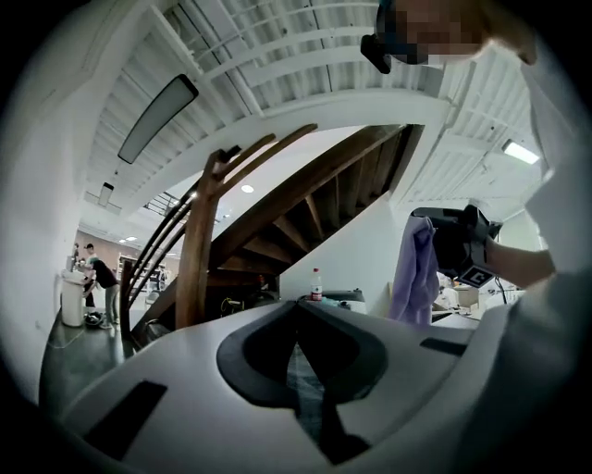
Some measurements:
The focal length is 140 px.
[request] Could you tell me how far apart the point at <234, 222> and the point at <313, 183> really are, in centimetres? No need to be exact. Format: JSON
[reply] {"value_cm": 60}
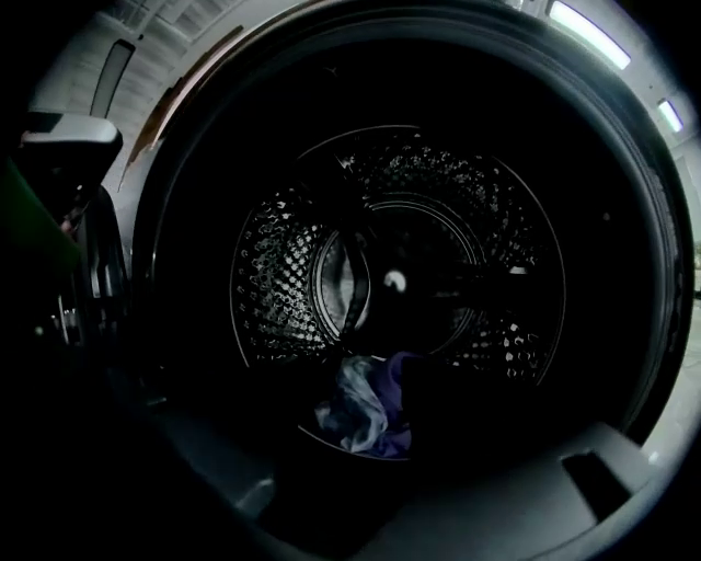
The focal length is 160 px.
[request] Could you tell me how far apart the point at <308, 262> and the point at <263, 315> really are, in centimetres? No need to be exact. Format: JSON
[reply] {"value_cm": 21}
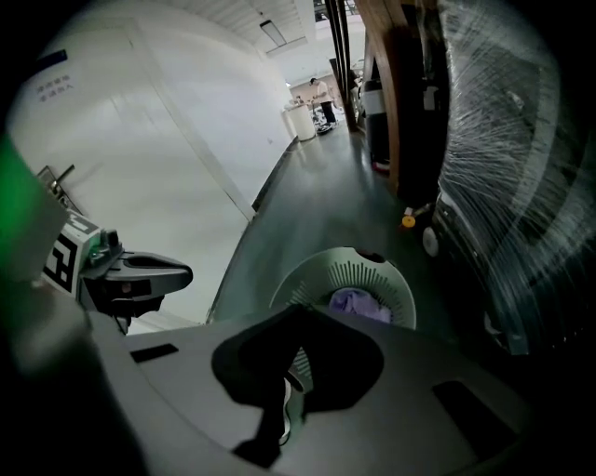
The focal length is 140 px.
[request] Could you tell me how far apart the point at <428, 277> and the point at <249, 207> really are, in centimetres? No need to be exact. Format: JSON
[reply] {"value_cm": 133}
